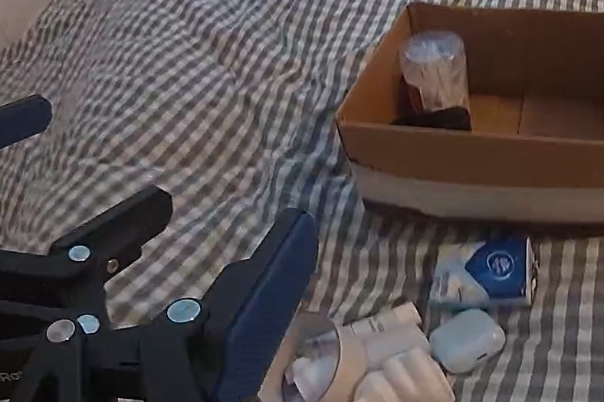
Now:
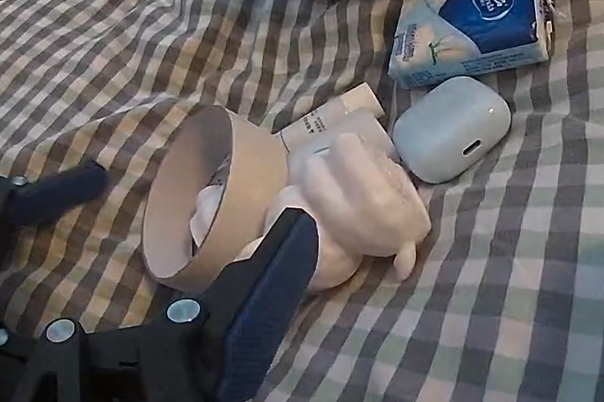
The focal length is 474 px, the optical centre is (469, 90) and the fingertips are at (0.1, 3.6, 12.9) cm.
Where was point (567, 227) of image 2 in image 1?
out of view
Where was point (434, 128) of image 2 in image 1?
[458, 342]
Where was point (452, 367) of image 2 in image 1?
out of view
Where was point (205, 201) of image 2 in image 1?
[305, 371]
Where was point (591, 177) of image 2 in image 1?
[547, 382]
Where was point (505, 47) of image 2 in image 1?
[505, 296]
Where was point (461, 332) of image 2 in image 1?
out of view
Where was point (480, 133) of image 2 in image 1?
[486, 349]
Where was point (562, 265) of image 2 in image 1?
out of view
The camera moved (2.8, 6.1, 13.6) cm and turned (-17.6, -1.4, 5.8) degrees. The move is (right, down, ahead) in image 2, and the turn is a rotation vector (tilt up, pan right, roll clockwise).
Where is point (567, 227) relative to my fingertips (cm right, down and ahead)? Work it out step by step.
Same point in image 1: out of view, so can't triangulate
Depth by eye ≈ 13.5 cm
Right of the camera ≈ 2.9 cm
Down from the camera ≈ 4.1 cm
From the fingertips = (right, down, depth) − fingertips = (2.9, 4.1, 13.5) − (0.1, 3.6, 12.9) = (2.8, 0.5, 0.6) cm
Would closing now pinch that exact spot? maybe
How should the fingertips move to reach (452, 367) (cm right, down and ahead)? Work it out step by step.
Same point in image 1: out of view, so can't triangulate
Depth by eye ≈ 11.2 cm
Right of the camera ≈ -0.5 cm
Down from the camera ≈ 7.5 cm
From the fingertips = (right, down, depth) − fingertips = (-0.5, 7.5, 11.2) − (0.1, 3.6, 12.9) = (-0.6, 3.9, -1.7) cm
Would closing now pinch that exact spot? no
